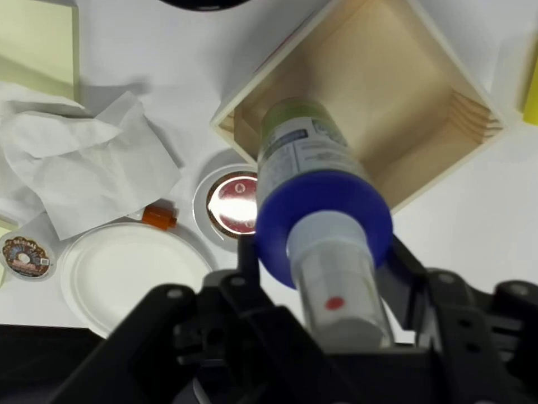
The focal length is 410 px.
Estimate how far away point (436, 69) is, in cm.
29.4
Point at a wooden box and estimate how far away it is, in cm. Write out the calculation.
Pixel: (366, 59)
Edge pixels: (292, 33), (414, 197)
Size in the image = sqrt((414 - 292)^2 + (197 - 33)^2) = 204 px
Actual size: about 13.5 cm
Depth = focal length * actual size / size in the image = 410 * 13.5 / 204 = 27.1 cm
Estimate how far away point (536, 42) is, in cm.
28.4
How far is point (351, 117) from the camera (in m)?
0.316
